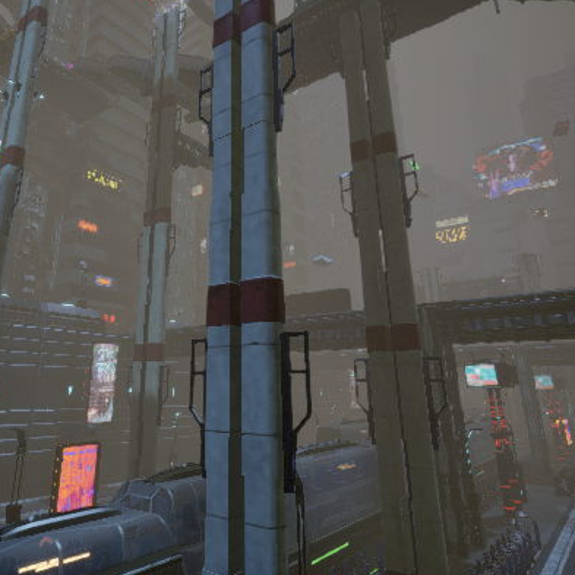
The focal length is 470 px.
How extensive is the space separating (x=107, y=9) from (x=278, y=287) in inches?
2446

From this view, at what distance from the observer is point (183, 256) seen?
222ft

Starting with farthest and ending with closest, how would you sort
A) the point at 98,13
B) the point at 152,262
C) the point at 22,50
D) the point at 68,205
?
the point at 98,13, the point at 68,205, the point at 152,262, the point at 22,50

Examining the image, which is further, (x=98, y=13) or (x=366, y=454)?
(x=98, y=13)

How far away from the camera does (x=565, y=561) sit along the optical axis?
26056 millimetres

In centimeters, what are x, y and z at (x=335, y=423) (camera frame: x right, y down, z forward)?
(342, 1029, 3903)

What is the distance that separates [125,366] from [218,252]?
32520 mm

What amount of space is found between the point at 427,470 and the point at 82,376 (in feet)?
93.9

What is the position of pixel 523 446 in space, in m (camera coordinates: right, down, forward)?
(37.95, 25.42, 87.61)

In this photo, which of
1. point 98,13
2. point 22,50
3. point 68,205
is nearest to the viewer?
point 22,50

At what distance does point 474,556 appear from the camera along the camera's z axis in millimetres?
25979

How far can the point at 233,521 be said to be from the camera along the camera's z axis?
11.5 metres

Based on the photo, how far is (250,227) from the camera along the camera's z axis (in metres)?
12.3

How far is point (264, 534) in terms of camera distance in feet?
35.5

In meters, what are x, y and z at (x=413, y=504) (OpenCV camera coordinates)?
(4.51, 7.93, 19.59)

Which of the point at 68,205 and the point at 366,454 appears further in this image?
the point at 68,205

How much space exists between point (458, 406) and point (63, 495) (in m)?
28.1

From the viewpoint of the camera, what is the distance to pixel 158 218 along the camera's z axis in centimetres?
3050

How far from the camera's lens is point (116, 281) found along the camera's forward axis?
5311cm

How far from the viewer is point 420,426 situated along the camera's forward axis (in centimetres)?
1983

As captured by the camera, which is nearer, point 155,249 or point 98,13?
point 155,249

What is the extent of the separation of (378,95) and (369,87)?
2.68 feet

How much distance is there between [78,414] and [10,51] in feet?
101
